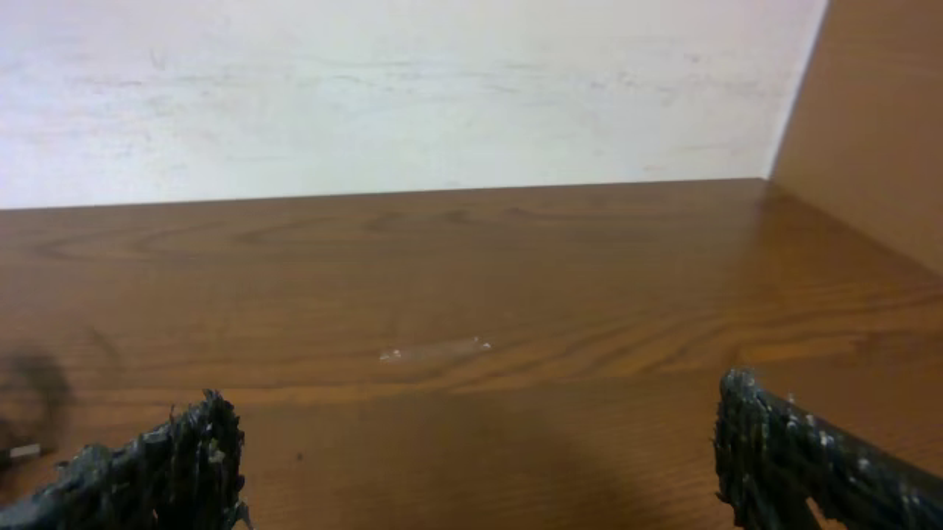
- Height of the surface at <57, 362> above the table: 0.0 cm
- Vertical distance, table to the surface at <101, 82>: 13.8 cm
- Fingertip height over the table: 16.5 cm
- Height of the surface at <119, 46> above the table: 17.3 cm
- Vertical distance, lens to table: 24.4 cm
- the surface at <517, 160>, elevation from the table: 3.7 cm
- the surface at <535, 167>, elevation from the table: 2.6 cm
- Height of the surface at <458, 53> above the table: 16.4 cm
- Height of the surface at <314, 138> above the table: 7.2 cm
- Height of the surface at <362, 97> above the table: 11.7 cm
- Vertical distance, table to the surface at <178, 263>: 0.0 cm
